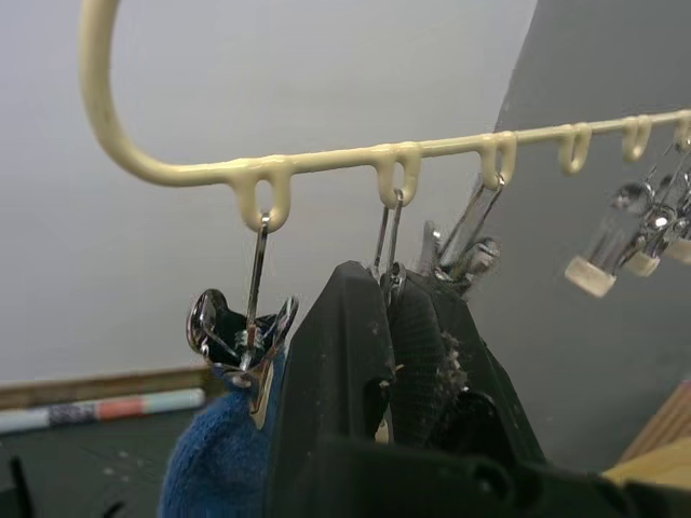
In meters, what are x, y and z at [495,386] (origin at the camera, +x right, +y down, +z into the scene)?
(0.023, 0.020, 0.065)

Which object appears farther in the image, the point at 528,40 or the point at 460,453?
the point at 528,40

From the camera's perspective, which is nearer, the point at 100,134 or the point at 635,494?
the point at 635,494

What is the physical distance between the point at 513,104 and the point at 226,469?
3.024 feet

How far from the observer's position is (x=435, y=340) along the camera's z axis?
7.1 cm

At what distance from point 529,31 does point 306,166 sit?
2.913 ft

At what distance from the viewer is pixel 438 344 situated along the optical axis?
7.0cm

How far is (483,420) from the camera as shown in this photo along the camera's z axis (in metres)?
0.06

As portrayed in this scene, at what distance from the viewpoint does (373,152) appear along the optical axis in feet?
0.37

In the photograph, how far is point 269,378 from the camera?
9.9 cm

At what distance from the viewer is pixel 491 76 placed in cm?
82.8

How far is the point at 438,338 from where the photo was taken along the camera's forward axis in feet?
0.23

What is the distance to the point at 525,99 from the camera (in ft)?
2.77

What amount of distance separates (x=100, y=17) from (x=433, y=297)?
3.32 inches

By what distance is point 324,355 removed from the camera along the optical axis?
0.07m

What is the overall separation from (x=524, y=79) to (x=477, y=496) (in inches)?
37.04

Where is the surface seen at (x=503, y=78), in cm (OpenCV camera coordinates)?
(31.2, -35.5, 83.6)

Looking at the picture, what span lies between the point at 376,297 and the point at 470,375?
2.1 cm

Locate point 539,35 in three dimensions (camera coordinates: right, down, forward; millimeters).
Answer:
(364, -419, 792)

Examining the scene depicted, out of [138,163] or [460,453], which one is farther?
[138,163]

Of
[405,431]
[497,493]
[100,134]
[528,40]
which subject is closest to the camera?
[497,493]

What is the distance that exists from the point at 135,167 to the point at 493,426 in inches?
3.76

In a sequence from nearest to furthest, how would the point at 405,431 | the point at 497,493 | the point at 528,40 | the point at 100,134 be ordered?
1. the point at 497,493
2. the point at 405,431
3. the point at 100,134
4. the point at 528,40
